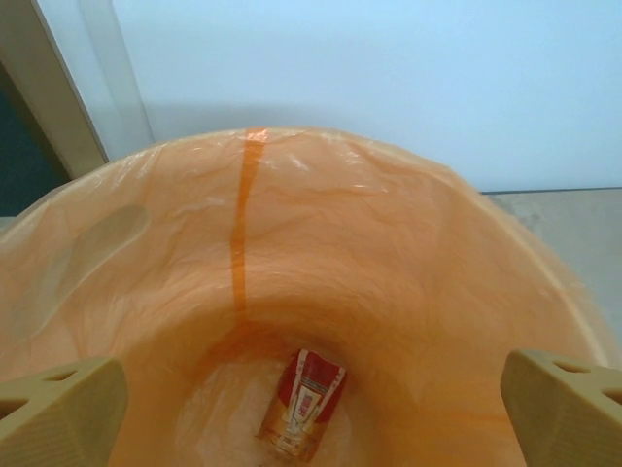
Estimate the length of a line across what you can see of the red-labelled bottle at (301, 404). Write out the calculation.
True size ≈ 5.5 cm
Edge pixels: (276, 393), (330, 417)
Size in the image = √((330 - 276)² + (417 - 393)²) = 59 px
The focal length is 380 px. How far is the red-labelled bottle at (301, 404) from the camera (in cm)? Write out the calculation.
Distance = focal length · true size / size in the image = 380 · 5.5 / 59 = 35.4 cm
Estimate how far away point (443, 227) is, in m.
0.217
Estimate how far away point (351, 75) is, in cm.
42.9
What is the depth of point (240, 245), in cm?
28.2
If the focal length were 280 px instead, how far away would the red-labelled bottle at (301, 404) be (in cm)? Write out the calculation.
Distance = focal length · true size / size in the image = 280 · 5.5 / 59 = 26.1 cm
